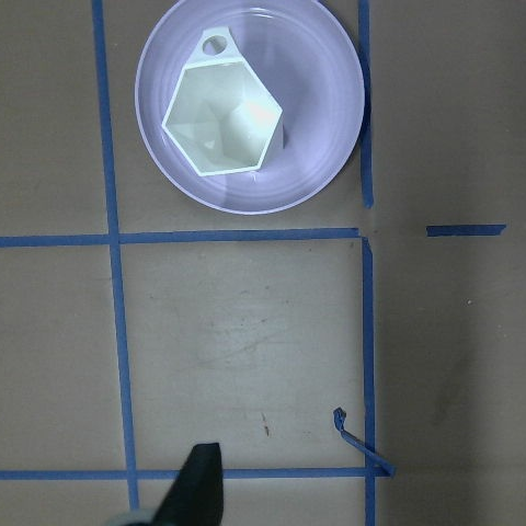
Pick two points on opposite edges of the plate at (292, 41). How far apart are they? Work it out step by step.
Real size ≈ 20.1 cm
Edges: (136, 107), (363, 107)
Size in pixels = 363 - 136 = 227 px
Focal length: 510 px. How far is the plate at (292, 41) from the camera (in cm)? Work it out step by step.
Depth = focal length * real size / size in pixels = 510 * 20.1 / 227 = 45.2 cm
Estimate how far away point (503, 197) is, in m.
0.474
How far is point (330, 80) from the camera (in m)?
0.459
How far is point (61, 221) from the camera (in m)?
0.485
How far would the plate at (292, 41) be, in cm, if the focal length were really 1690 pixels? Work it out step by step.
Depth = focal length * real size / size in pixels = 1690 * 20.1 / 227 = 149.6 cm
